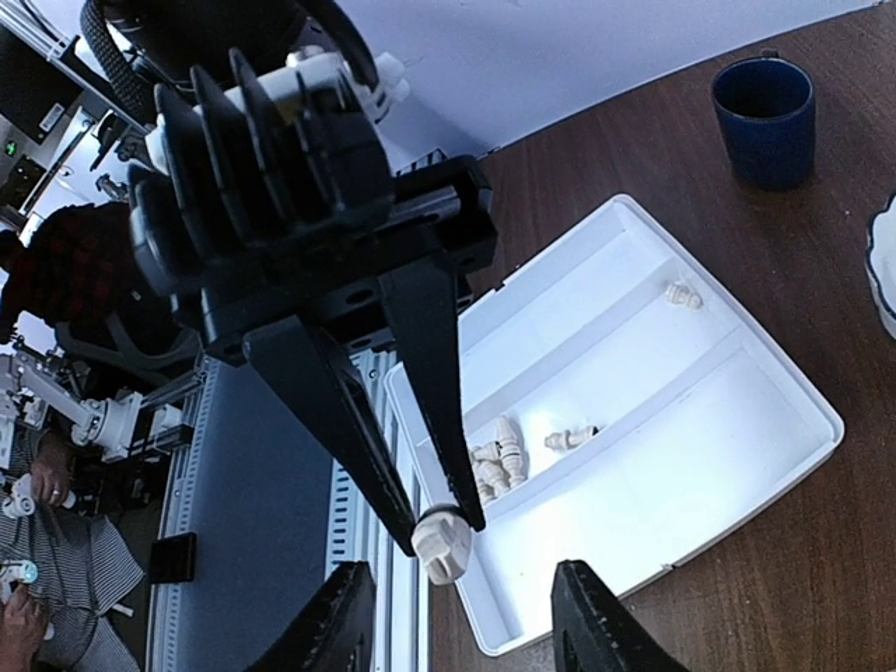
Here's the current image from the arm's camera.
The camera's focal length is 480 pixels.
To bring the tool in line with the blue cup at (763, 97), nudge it right.
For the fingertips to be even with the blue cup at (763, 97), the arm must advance 12.5 inches.
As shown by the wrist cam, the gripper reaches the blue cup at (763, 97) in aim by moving up.
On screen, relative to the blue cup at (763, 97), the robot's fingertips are lower.
